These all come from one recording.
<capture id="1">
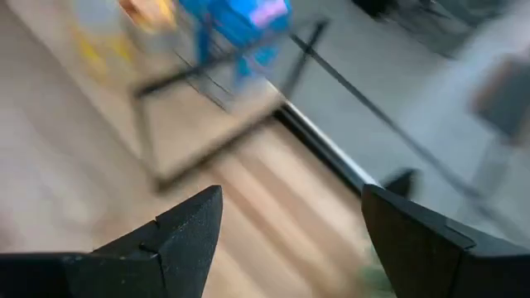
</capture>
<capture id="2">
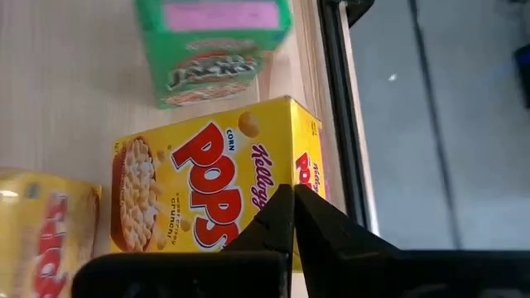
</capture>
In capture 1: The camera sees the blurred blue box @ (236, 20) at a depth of 235 millimetres.
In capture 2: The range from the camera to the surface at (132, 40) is 226 millimetres.
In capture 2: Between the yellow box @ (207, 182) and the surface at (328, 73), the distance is 247 millimetres.
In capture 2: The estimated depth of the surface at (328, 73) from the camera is 328 millimetres.
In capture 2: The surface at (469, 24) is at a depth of 1915 millimetres.
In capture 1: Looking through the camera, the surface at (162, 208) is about 299 millimetres away.
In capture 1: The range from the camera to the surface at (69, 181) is 281 millimetres.
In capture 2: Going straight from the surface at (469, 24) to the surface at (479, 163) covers 1014 millimetres.
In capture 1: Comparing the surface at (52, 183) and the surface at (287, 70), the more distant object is the surface at (287, 70).
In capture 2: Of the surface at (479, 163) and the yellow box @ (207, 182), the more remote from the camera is the surface at (479, 163).
